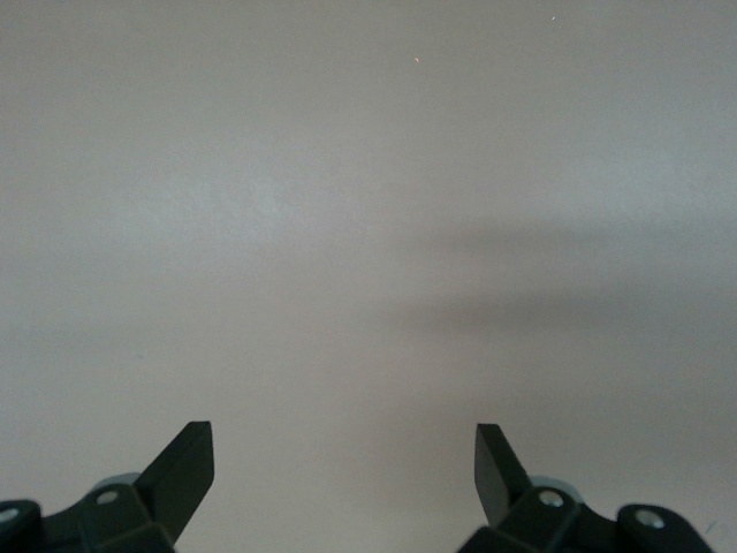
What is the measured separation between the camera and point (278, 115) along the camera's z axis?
512 millimetres

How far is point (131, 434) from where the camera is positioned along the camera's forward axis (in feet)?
1.906

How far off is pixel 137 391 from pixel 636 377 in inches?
24.55

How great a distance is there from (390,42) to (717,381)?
0.558 m

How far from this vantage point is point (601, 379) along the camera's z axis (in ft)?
1.777

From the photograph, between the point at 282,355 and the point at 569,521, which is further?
the point at 282,355

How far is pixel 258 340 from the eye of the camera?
555 millimetres

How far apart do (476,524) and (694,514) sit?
295 mm

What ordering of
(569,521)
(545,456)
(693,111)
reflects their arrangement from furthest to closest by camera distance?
(545,456) > (693,111) > (569,521)

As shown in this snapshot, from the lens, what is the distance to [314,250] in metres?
0.533

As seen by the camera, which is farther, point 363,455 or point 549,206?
point 363,455

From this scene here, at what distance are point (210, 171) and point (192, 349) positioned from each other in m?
0.221

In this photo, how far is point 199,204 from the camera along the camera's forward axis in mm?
532

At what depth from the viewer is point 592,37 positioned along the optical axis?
19.12 inches

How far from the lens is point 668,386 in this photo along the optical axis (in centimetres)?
54.0

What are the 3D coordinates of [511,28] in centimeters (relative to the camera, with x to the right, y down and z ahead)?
(15.5, -28.0, 48.9)

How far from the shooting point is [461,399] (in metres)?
0.555

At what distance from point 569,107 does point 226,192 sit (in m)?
0.404

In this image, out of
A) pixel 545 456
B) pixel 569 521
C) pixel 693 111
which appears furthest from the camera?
pixel 545 456

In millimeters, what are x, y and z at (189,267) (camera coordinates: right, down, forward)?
(-222, -18, 543)

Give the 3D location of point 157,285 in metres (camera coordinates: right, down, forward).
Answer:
(-0.264, 0.003, 0.549)

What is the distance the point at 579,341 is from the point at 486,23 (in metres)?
0.380

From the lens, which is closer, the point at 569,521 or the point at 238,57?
the point at 569,521
